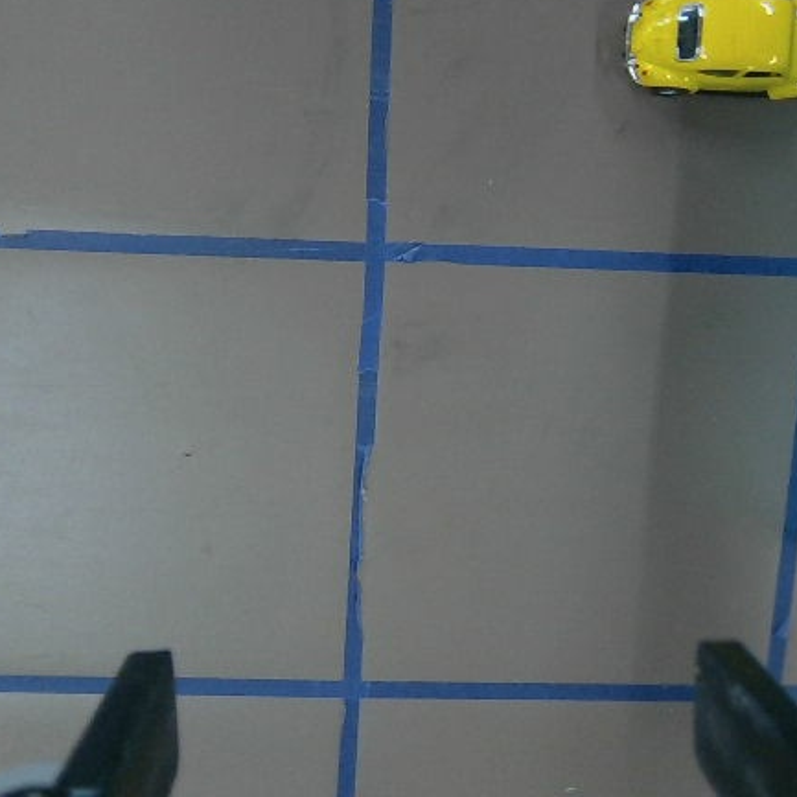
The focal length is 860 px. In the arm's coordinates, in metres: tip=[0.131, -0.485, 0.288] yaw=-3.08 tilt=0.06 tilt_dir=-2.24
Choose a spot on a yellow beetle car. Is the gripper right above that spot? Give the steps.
Yellow beetle car: at (691, 41)
Where the gripper would land: (368, 426)
Offset right in the picture ≈ 0.152 m
Offset up in the picture ≈ 0.185 m
Picture right, in the arm's axes = (cos(yaw), sin(yaw)) = (cos(-3.08), sin(-3.08)) = (-0.998, -0.062)
Picture up, in the arm's axes = (-sin(yaw), cos(yaw)) = (0.062, -0.998)
Move = offset right × picture right + offset up × picture up = 0.152 × (-0.998, -0.062) + 0.185 × (0.062, -0.998) = (-0.140, -0.194) m
Target = tip + move = (0.131, -0.485) + (-0.140, -0.194) = (-0.009, -0.679) m
Length of the move = √((-0.140)² + (-0.194)²) = 0.239 m
Lined up (within 0.02 m)? 0.239 ≥ 0.02, so no
